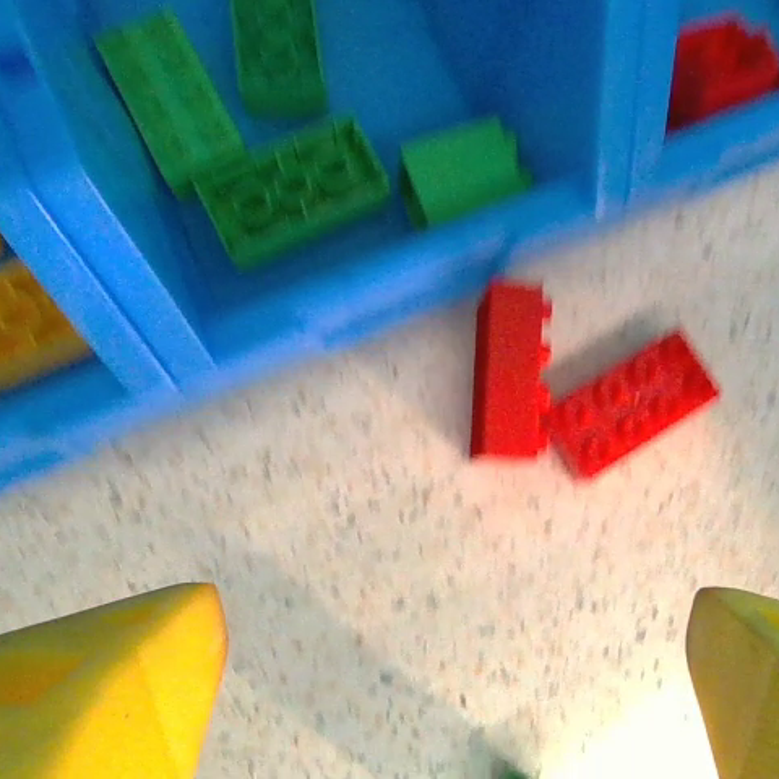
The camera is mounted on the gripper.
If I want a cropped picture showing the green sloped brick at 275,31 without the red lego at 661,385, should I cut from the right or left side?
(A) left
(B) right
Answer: B
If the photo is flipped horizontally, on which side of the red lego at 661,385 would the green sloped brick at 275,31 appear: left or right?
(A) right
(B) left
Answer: A
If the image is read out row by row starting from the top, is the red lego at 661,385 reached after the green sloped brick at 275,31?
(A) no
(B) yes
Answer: B
